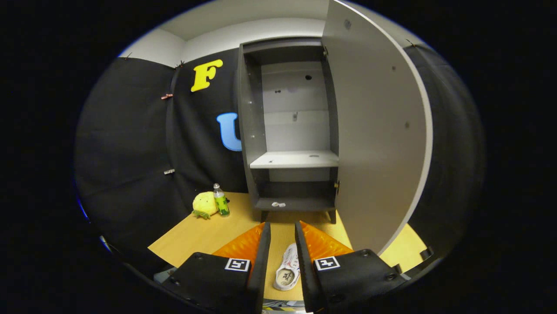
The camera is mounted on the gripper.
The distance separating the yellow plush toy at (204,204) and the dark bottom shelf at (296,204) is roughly 44.1 cm.
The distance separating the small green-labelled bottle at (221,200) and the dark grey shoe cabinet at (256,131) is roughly 40.1 cm.
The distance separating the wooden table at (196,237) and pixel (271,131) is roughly 70.5 cm.
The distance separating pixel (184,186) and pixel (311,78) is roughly 117.3 cm.
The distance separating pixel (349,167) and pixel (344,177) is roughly 5.2 cm.
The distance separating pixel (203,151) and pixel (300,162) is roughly 68.2 cm.
